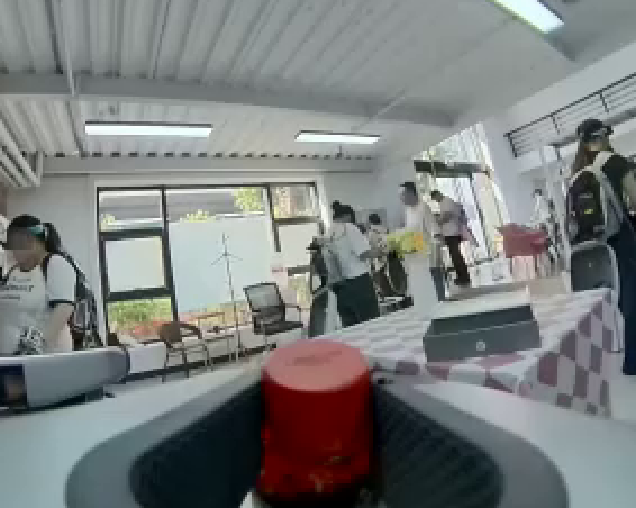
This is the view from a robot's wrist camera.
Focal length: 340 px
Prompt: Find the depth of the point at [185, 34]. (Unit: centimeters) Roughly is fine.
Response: Approximately 221 cm.

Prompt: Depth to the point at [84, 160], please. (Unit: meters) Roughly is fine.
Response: 4.00 m from the camera.

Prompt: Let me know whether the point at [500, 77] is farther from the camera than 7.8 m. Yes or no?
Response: no

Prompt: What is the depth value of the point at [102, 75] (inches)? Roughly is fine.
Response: Roughly 96 in.

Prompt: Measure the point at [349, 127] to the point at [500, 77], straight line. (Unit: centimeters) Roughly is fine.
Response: Approximately 216 cm.

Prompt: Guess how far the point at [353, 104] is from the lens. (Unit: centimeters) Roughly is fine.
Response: 385 cm or so.

